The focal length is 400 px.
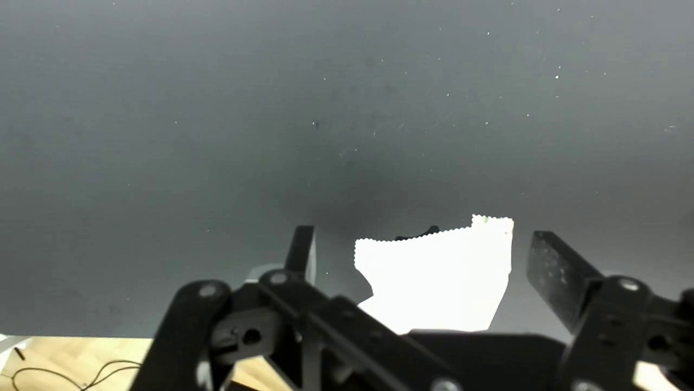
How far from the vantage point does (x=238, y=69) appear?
0.427 m

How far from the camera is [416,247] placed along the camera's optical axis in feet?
0.818

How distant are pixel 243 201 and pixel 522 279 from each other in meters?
0.383

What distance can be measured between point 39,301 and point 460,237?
0.630 m

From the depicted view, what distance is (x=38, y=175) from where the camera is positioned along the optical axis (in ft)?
1.609

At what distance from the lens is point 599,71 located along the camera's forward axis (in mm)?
418

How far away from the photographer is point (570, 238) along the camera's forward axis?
50.5 centimetres

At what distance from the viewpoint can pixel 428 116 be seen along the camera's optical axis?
443mm

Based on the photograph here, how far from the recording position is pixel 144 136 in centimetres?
46.3

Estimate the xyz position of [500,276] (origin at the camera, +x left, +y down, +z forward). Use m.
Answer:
(-0.097, 0.051, 0.257)

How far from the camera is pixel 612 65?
0.415 metres

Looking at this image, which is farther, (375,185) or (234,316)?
(375,185)

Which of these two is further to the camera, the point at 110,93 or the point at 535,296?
the point at 535,296

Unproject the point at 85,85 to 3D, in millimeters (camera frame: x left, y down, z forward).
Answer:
(291, -124, 440)

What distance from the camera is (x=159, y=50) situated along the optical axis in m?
0.422

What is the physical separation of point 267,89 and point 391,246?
26.4cm

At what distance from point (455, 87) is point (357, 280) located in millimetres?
278

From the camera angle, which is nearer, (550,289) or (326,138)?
(550,289)

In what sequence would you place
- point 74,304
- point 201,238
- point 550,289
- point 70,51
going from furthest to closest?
1. point 74,304
2. point 201,238
3. point 70,51
4. point 550,289

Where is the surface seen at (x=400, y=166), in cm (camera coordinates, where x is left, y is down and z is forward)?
(-6.0, -3.6, 47.0)

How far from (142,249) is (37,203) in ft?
0.455

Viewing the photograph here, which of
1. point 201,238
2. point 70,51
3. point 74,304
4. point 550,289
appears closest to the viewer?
point 550,289

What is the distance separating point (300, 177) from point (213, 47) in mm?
169
